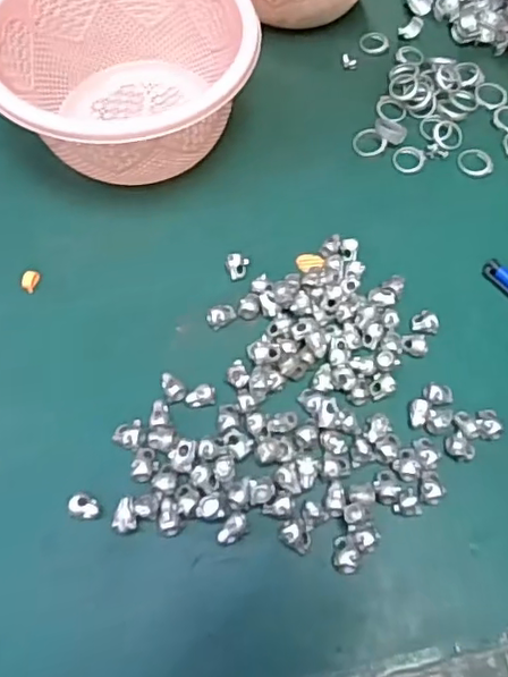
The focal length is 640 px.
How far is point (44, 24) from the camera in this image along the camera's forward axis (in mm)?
375

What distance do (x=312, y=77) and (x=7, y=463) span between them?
0.296m

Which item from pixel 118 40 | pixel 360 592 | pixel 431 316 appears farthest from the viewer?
pixel 118 40

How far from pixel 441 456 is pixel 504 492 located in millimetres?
34

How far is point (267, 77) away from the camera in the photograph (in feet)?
1.384

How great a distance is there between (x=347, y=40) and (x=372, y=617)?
0.362 meters

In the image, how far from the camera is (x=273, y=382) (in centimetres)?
34.2

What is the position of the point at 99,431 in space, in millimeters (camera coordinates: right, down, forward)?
(-73, 39, 343)

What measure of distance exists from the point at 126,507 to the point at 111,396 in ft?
0.179

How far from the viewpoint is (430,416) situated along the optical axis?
33.4cm

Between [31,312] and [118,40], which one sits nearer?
[31,312]

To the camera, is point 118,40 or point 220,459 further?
point 118,40

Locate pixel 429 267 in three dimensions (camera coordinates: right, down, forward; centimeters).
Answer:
(10.5, -4.5, 37.1)

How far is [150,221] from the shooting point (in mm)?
385

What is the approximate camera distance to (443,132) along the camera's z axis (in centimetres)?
40.1

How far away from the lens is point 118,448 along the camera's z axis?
1.108ft

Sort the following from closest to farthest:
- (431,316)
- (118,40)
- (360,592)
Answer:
(360,592) → (431,316) → (118,40)

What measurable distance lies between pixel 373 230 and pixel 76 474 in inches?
8.06

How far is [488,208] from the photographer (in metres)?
0.385

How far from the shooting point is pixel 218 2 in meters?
0.360

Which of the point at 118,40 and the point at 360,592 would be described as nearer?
the point at 360,592

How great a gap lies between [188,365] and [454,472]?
0.472ft

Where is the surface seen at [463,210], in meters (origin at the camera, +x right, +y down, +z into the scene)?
(0.133, -0.083, 0.386)
